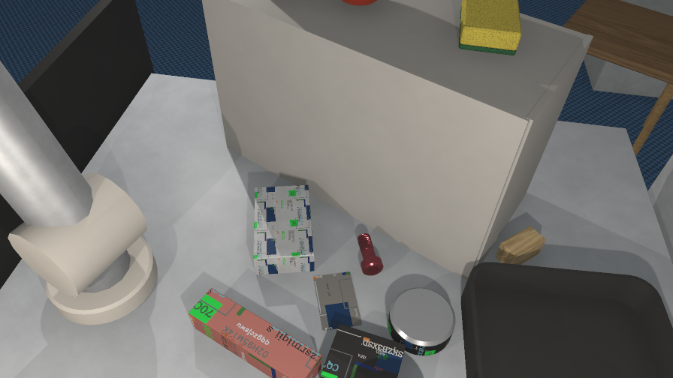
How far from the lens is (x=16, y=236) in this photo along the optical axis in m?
0.594

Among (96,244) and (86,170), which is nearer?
(96,244)

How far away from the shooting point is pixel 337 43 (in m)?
0.626

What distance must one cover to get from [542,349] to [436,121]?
1.092 ft

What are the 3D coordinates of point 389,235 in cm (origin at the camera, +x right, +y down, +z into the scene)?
(8.1, 7.2, 79.8)

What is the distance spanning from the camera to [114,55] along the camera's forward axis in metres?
0.929

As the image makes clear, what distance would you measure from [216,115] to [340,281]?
1.424 ft

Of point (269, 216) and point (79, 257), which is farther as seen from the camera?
point (269, 216)

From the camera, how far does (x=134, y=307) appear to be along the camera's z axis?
0.697 meters

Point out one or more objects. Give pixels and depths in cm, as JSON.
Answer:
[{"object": "box", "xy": [253, 338], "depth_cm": 63.7}, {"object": "bolt", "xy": [369, 256], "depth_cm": 73.7}, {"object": "card", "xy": [336, 301], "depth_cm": 72.0}, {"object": "block", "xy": [520, 247], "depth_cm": 74.8}]

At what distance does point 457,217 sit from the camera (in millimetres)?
683

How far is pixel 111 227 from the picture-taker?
63.0 cm

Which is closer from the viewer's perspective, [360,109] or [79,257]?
[79,257]

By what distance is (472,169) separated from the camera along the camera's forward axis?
0.619 meters

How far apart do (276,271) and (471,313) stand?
27.2 centimetres

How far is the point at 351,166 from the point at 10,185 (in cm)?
41.8

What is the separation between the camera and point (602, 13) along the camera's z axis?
6.335 feet

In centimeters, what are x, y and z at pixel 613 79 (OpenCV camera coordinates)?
(123.0, -48.9, 231.7)
